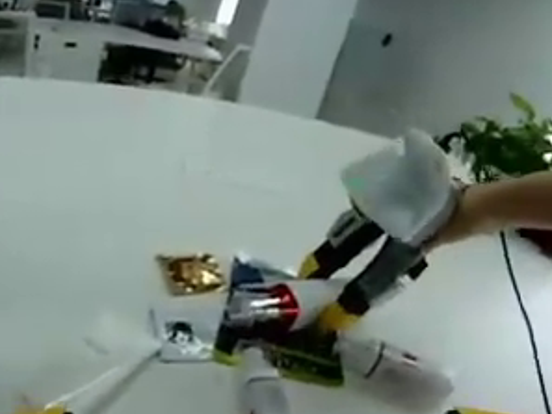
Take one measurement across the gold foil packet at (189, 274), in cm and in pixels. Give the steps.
Real size ≈ 6.2 cm
Edge pixels: (164, 274), (223, 274)
Size in pixels = 223 - 164 = 59 px
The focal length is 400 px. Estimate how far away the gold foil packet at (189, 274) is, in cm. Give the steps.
Distance = focal length × real size / size in pixels = 400 × 6.2 / 59 = 42.0 cm
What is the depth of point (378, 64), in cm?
328.8
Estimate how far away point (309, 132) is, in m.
1.114
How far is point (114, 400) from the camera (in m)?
0.251
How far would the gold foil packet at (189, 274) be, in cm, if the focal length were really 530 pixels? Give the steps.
Distance = focal length × real size / size in pixels = 530 × 6.2 / 59 = 55.7 cm
